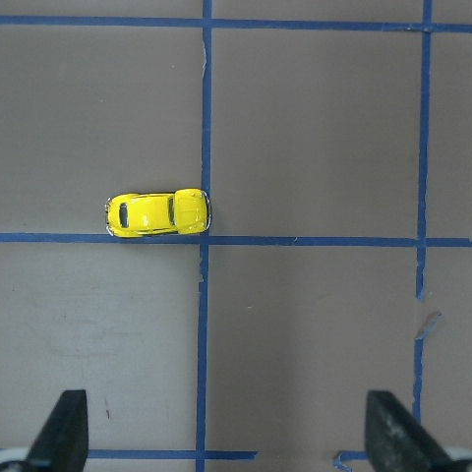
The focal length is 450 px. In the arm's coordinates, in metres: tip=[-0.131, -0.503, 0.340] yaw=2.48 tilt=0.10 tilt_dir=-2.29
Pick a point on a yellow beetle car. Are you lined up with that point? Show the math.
Yellow beetle car: pixel (136, 215)
Going straight down, the gripper lands at: (197, 288)
Offset right in the image ≈ -0.064 m
Offset up in the image ≈ 0.078 m
Image right, in the arm's axes = (cos(yaw), sin(yaw)) = (cos(2.48), sin(2.48)) = (-0.789, 0.614)
Image up, in the arm's axes = (-sin(yaw), cos(yaw)) = (-0.614, -0.789)
Move = offset right · image right + offset up · image up = -0.064 · (-0.789, 0.614) + 0.078 · (-0.614, -0.789) = (0.003, -0.101) m
Goal = tip + move = (-0.131, -0.503) + (0.003, -0.101) = (-0.128, -0.604) m
Length of the move = √(0.003² + (-0.101)²) = 0.101 m
Lined up (within 0.02 m)? 0.101 ≥ 0.02, so no
